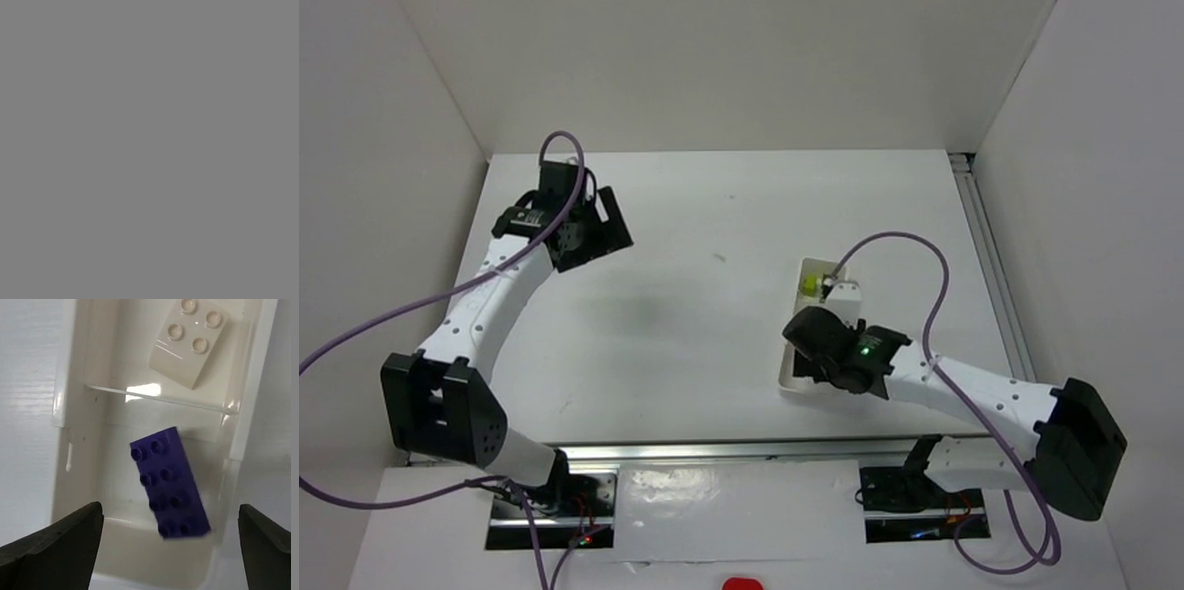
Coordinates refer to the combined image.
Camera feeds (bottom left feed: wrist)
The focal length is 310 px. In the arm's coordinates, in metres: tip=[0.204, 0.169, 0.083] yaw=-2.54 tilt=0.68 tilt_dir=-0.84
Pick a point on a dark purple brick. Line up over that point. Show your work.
Dark purple brick: pixel (168, 493)
Where the gripper would land: (173, 501)
Gap right in the picture ~ -0.003 m
Gap up in the picture ~ 0.004 m
Picture right, in the arm's axes = (cos(yaw), sin(yaw)) = (cos(-2.54), sin(-2.54)) = (-0.824, -0.566)
Picture up, in the arm's axes = (-sin(yaw), cos(yaw)) = (0.566, -0.824)
Move = gap right * picture right + gap up * picture up = -0.003 * (-0.824, -0.566) + 0.004 * (0.566, -0.824) = (0.005, -0.002) m
Goal = tip + move = (0.204, 0.169) + (0.005, -0.002) = (0.209, 0.167) m
Length of the move = sqrt(0.005**2 + (-0.002)**2) = 0.005 m
Lined up before the move (within 0.02 m)? 0.005 < 0.02, so yes
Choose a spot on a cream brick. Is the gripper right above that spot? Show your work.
Cream brick: pixel (189, 339)
Where the gripper would land: (173, 501)
Gap right in the picture ~ 0.005 m
Gap up in the picture ~ 0.091 m
Picture right, in the arm's axes = (cos(yaw), sin(yaw)) = (cos(-2.54), sin(-2.54)) = (-0.824, -0.566)
Picture up, in the arm's axes = (-sin(yaw), cos(yaw)) = (0.566, -0.824)
Move = gap right * picture right + gap up * picture up = 0.005 * (-0.824, -0.566) + 0.091 * (0.566, -0.824) = (0.047, -0.078) m
Goal = tip + move = (0.204, 0.169) + (0.047, -0.078) = (0.251, 0.091) m
Length of the move = sqrt(0.047**2 + (-0.078)**2) = 0.091 m
Lined up (within 0.02 m)? 0.091 >= 0.02, so no
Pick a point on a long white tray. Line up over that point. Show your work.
Long white tray: pixel (74, 454)
Where the gripper would land: (173, 501)
Gap right in the picture ~ -0.060 m
Gap up in the picture ~ 0.023 m
Picture right, in the arm's axes = (cos(yaw), sin(yaw)) = (cos(-2.54), sin(-2.54)) = (-0.824, -0.566)
Picture up, in the arm's axes = (-sin(yaw), cos(yaw)) = (0.566, -0.824)
Move = gap right * picture right + gap up * picture up = -0.060 * (-0.824, -0.566) + 0.023 * (0.566, -0.824) = (0.062, 0.015) m
Goal = tip + move = (0.204, 0.169) + (0.062, 0.015) = (0.266, 0.184) m
Length of the move = sqrt(0.062**2 + 0.015**2) = 0.064 m
Lined up before the move (within 0.02 m)? 0.064 >= 0.02, so no
